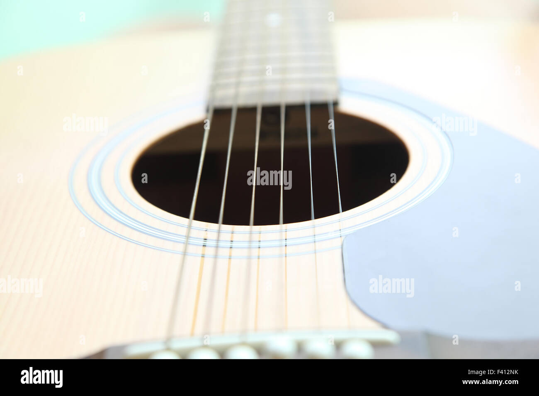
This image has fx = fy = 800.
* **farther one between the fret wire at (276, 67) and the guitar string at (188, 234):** The fret wire
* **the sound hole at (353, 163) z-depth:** 31 cm
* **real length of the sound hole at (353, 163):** 11 cm
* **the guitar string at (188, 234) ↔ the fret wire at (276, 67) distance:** 13 cm
